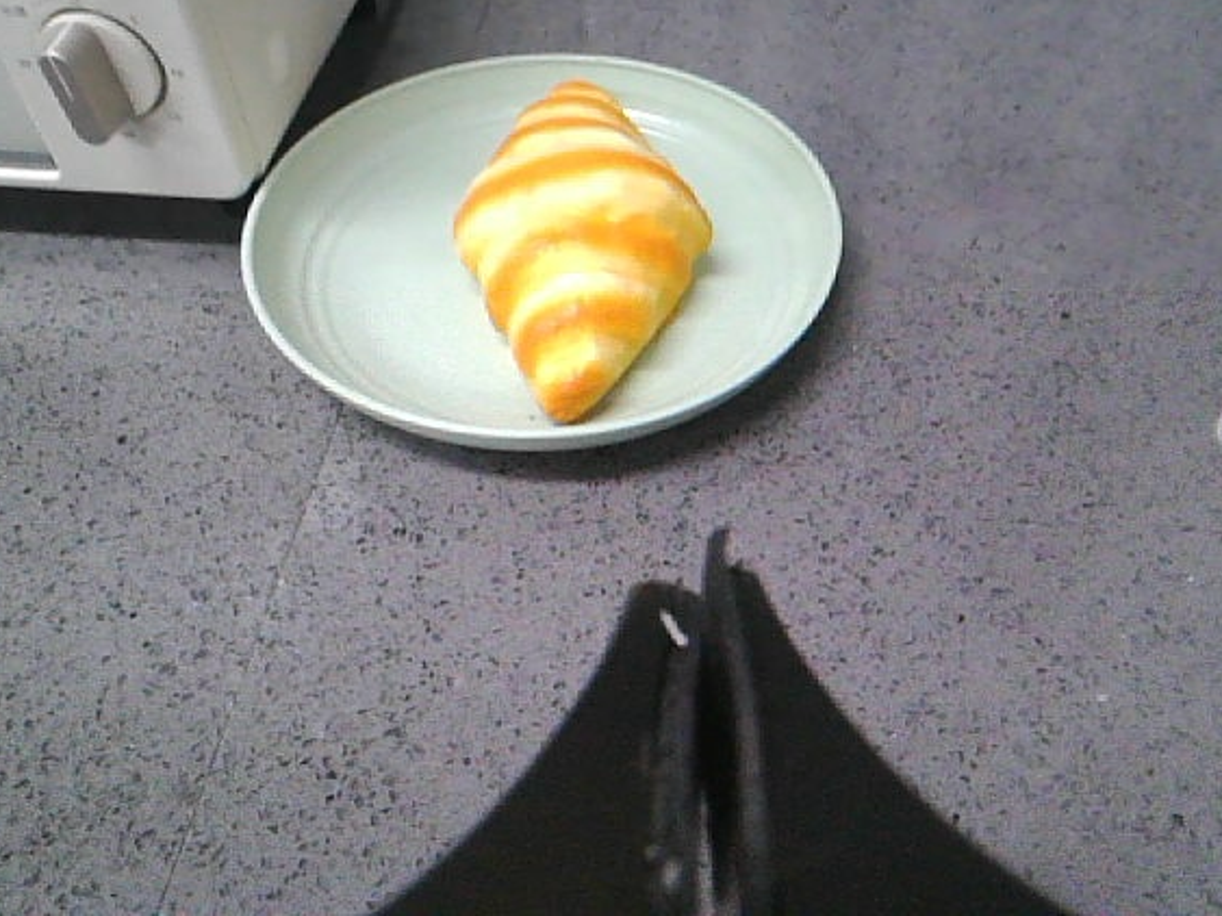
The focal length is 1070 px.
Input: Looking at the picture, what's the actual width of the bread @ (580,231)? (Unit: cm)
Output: Close to 7.5 cm.
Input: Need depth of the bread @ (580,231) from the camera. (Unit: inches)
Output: About 12.8 in from the camera.
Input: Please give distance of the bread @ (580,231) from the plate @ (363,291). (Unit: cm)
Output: Somewhere around 8.6 cm.
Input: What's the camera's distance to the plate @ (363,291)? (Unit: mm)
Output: About 362 mm from the camera.
